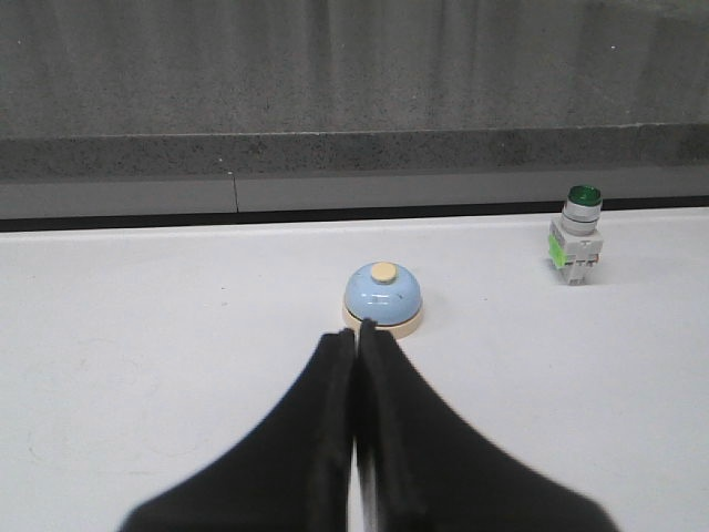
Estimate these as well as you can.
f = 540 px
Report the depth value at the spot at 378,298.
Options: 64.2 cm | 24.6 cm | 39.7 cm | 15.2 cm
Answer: 39.7 cm
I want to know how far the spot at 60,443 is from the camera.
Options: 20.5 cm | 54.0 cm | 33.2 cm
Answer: 33.2 cm
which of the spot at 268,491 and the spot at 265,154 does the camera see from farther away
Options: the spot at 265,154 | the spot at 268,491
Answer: the spot at 265,154
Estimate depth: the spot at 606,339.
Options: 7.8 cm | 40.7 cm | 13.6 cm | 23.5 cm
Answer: 40.7 cm
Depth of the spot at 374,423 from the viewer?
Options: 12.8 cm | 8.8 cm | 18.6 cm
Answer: 8.8 cm
